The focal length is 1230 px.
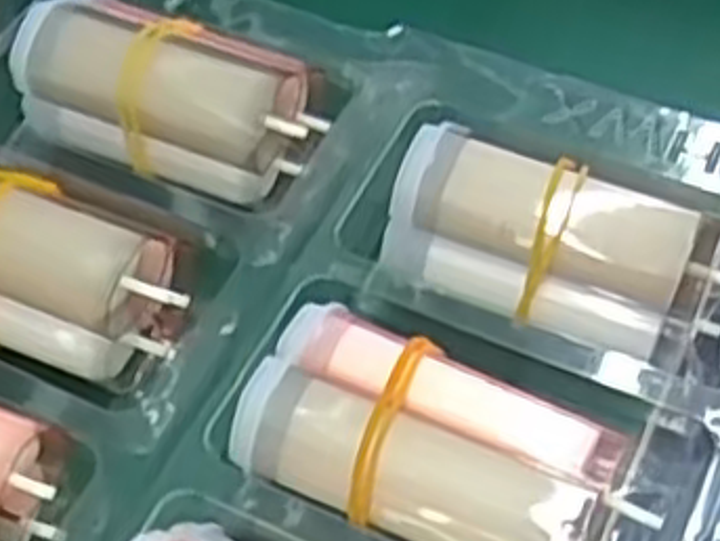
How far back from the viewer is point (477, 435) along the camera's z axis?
0.704 ft

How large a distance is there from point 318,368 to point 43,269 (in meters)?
0.06

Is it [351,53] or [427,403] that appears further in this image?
[351,53]

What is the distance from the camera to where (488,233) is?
244mm

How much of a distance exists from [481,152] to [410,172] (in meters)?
0.01

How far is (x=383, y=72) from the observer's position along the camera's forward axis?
0.906ft

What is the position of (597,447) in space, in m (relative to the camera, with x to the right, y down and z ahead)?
(0.041, 0.031, 0.214)

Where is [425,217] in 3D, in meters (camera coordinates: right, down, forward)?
(0.013, -0.011, 0.250)

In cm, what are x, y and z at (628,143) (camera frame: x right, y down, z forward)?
(5.7, -2.7, 26.1)

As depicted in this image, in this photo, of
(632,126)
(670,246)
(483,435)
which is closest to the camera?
(483,435)

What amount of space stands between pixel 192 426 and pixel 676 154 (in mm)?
116

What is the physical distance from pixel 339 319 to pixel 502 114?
0.07m

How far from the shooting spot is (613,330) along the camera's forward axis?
24.3 cm

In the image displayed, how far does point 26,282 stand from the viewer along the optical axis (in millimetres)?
240

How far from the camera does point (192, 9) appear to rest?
0.29 m

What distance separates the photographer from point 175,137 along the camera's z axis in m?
0.27

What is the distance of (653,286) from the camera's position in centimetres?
23.5

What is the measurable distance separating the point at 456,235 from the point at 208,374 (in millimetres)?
61

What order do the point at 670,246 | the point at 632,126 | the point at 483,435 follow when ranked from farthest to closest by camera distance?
the point at 632,126, the point at 670,246, the point at 483,435

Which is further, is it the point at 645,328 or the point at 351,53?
the point at 351,53

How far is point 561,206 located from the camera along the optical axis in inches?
9.81
